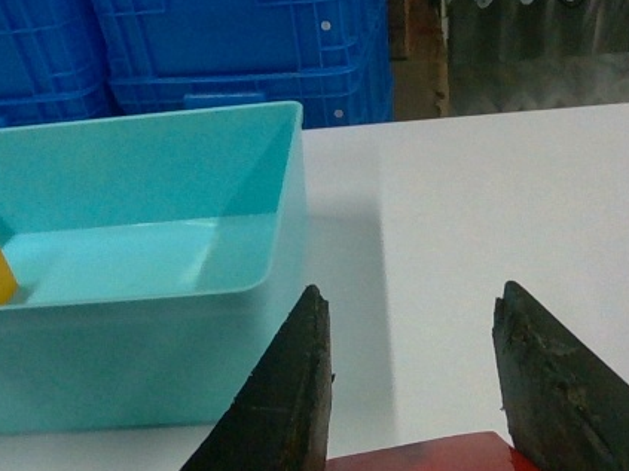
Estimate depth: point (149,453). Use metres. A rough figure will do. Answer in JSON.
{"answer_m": 0.34}

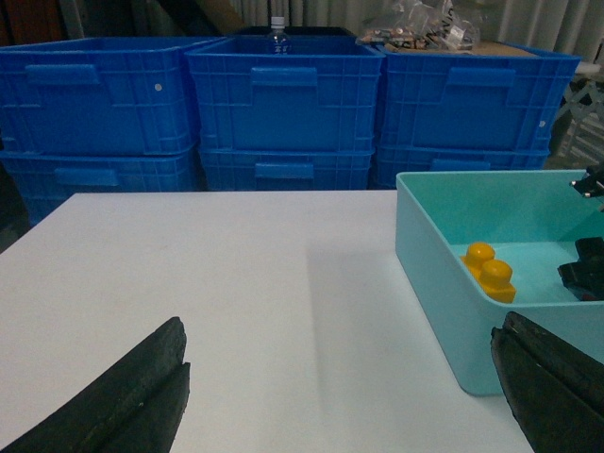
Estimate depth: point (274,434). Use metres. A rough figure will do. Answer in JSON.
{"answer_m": 0.27}

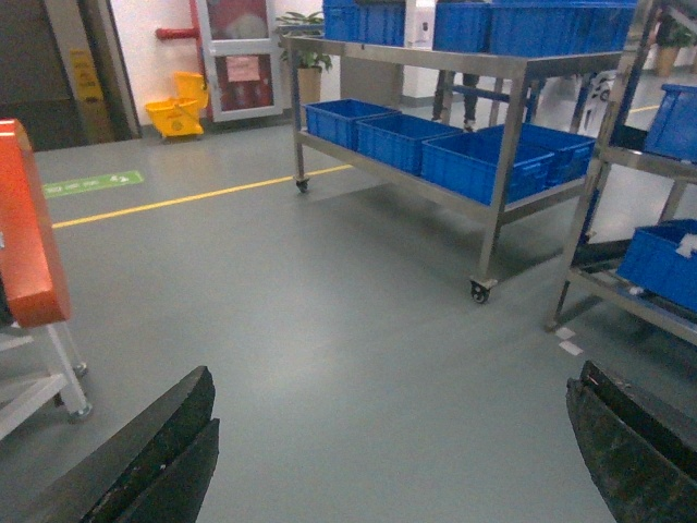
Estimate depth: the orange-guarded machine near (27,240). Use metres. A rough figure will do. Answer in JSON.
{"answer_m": 0.93}

